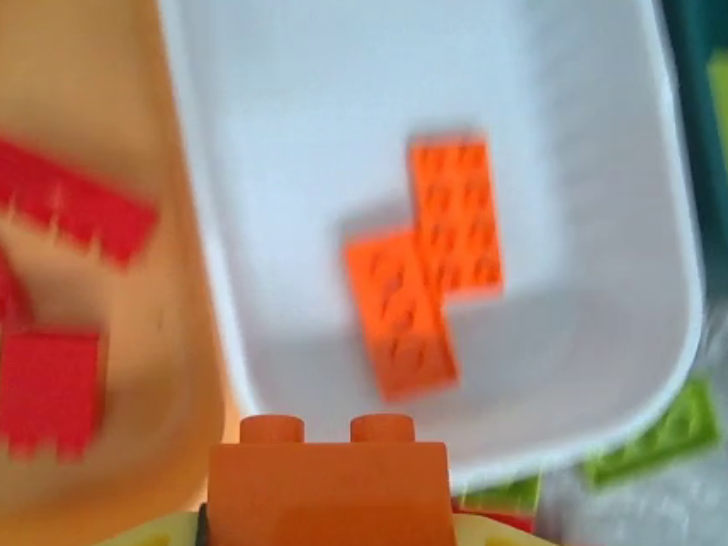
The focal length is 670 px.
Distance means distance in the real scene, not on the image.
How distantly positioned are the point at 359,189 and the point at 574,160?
0.09 m

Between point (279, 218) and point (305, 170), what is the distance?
0.02 metres

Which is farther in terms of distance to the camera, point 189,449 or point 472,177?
point 472,177

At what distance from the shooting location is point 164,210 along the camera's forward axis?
0.838 ft

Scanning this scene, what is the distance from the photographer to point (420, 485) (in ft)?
0.28

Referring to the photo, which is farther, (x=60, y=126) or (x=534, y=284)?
(x=534, y=284)

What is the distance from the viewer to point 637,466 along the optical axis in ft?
0.94

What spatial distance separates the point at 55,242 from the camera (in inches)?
9.76

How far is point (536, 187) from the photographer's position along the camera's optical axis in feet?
0.95

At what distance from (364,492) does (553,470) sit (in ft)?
0.76

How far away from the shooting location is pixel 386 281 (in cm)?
26.3

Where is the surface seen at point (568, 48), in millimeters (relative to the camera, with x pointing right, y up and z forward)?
(80, 88, 273)

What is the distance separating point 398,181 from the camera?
27.8 centimetres

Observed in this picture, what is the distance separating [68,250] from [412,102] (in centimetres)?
15.0

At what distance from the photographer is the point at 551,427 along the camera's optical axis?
0.23 m

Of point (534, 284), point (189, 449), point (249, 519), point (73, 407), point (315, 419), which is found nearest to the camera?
point (249, 519)

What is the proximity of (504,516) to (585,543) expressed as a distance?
57mm

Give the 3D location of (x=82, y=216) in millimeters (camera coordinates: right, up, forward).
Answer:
(-96, 19, 222)

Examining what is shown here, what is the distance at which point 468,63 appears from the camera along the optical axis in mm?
288

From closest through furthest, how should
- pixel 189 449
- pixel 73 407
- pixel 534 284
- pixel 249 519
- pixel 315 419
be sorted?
pixel 249 519 → pixel 73 407 → pixel 189 449 → pixel 315 419 → pixel 534 284

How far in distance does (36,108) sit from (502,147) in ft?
0.62

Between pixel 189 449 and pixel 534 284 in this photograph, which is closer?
pixel 189 449

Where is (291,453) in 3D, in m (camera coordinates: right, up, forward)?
(-0.009, -0.023, 0.084)
